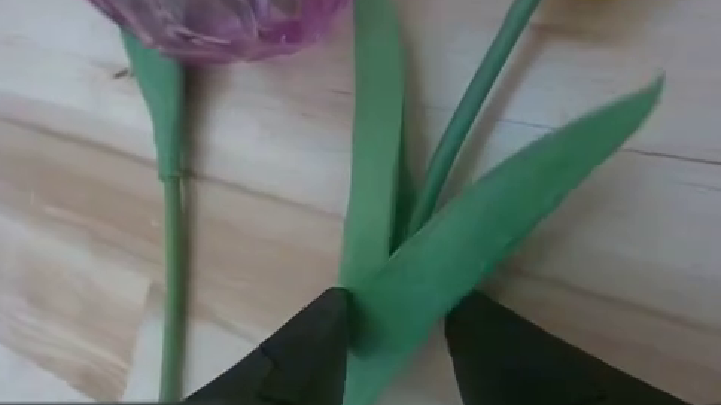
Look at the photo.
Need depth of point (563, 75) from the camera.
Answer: 9.5 centimetres
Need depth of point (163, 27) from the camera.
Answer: 10.0 centimetres
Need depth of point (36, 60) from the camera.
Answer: 14.4 centimetres
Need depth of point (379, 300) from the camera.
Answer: 10.0 centimetres
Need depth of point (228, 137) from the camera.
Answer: 11.9 centimetres
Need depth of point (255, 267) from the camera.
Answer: 11.5 centimetres
